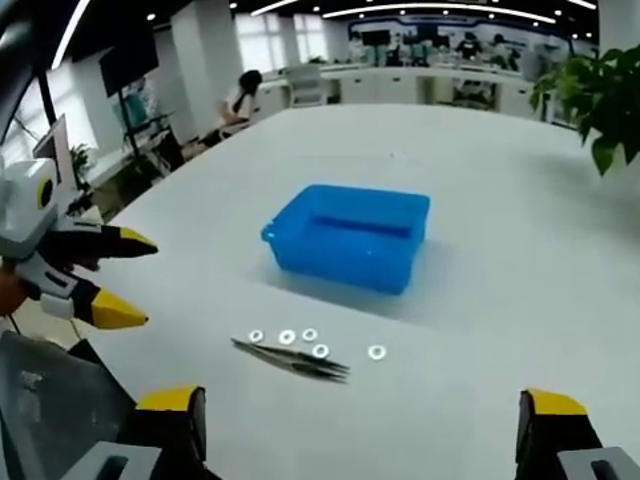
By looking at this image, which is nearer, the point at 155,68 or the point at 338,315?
the point at 338,315

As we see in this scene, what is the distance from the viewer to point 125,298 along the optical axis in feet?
1.17

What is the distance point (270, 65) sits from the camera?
5067 mm

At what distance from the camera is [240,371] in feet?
0.78

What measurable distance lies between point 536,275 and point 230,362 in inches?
13.40

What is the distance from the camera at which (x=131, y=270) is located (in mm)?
413

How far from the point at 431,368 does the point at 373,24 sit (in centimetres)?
646.6

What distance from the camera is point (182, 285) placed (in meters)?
0.35

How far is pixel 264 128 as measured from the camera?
97.6 cm

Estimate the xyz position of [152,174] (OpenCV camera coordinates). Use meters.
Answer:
(-1.460, -0.568, 2.077)

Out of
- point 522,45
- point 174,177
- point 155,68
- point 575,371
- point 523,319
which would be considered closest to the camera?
point 575,371

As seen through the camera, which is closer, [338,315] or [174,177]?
[338,315]

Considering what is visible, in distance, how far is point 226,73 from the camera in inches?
147.95

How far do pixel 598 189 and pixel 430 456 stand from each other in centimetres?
58.5

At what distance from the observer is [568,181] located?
38.8 centimetres

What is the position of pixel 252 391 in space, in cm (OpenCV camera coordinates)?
(-6.4, 13.2, 21.9)

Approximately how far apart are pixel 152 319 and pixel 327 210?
11.13 inches

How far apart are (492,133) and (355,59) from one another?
5.61m

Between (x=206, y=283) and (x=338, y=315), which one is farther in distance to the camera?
(x=206, y=283)

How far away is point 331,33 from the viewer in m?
5.48

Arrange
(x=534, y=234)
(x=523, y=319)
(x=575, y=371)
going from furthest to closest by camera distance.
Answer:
(x=534, y=234), (x=523, y=319), (x=575, y=371)

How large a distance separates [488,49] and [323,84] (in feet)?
11.96

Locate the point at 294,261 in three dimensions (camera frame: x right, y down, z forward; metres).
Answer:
(-0.029, 0.024, 0.316)
